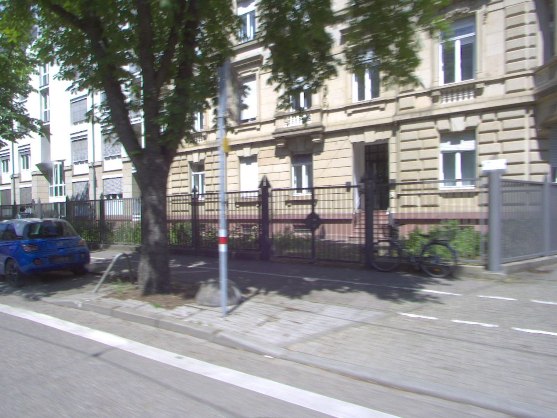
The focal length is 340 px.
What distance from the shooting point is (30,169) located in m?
28.5

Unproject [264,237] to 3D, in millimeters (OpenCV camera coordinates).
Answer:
(-394, 768, 9679)

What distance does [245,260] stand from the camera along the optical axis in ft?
32.4

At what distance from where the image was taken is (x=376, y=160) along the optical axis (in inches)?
734

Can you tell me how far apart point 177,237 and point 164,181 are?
6.11m

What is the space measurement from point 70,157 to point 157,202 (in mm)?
23554

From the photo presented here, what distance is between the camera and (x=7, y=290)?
7.01 metres

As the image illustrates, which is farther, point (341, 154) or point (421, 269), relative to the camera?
point (341, 154)

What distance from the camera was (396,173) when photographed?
1373cm

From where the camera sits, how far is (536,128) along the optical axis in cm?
1160

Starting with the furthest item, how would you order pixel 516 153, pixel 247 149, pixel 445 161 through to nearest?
pixel 247 149, pixel 445 161, pixel 516 153

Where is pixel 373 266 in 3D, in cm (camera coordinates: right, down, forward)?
(224, 133, 824)

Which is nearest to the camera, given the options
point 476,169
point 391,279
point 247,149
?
point 391,279

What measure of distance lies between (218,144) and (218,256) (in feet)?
28.6

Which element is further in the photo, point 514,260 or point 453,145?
point 453,145

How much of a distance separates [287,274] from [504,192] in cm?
494

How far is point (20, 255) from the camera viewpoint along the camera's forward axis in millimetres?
7248

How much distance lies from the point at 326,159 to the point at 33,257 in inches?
445

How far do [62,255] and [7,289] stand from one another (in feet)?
4.01

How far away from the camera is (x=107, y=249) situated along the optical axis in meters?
13.1

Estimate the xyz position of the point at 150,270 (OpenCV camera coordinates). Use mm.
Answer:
(-2217, 1017, 5817)

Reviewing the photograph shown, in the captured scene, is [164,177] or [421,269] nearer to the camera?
[164,177]

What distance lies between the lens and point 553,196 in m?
8.83
